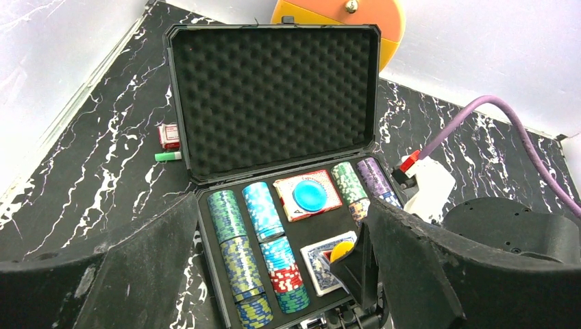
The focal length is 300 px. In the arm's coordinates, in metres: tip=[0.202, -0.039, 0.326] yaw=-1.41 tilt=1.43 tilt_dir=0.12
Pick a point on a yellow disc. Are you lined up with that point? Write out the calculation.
Yellow disc: at (336, 256)
Spot straight below the gripper: (225, 287)
Error right in the picture ≈ 0.136 m
Error up in the picture ≈ 0.039 m
Picture right, in the arm's axes = (cos(yaw), sin(yaw)) = (cos(-1.41), sin(-1.41)) = (0.160, -0.987)
Picture up, in the arm's axes = (-sin(yaw), cos(yaw)) = (0.987, 0.160)
Move = error right · picture right + error up · picture up = 0.136 · (0.160, -0.987) + 0.039 · (0.987, 0.160) = (0.060, -0.128) m
Goal = tip + move = (0.202, -0.039) + (0.060, -0.128) = (0.262, -0.167) m
Length of the move = √(0.060² + (-0.128)²) = 0.141 m
Lined up (within 0.02 m)? 0.141 ≥ 0.02, so no
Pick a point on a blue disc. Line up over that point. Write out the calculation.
Blue disc: at (309, 193)
Spot straight below the gripper: (225, 287)
Error right in the picture ≈ 0.108 m
Error up in the picture ≈ 0.133 m
Picture right, in the arm's axes = (cos(yaw), sin(yaw)) = (cos(-1.41), sin(-1.41)) = (0.160, -0.987)
Picture up, in the arm's axes = (-sin(yaw), cos(yaw)) = (0.987, 0.160)
Move = error right · picture right + error up · picture up = 0.108 · (0.160, -0.987) + 0.133 · (0.987, 0.160) = (0.149, -0.085) m
Goal = tip + move = (0.202, -0.039) + (0.149, -0.085) = (0.351, -0.124) m
Length of the move = √(0.149² + (-0.085)²) = 0.172 m
Already lined up (within 0.02 m)? 0.172 ≥ 0.02, so no
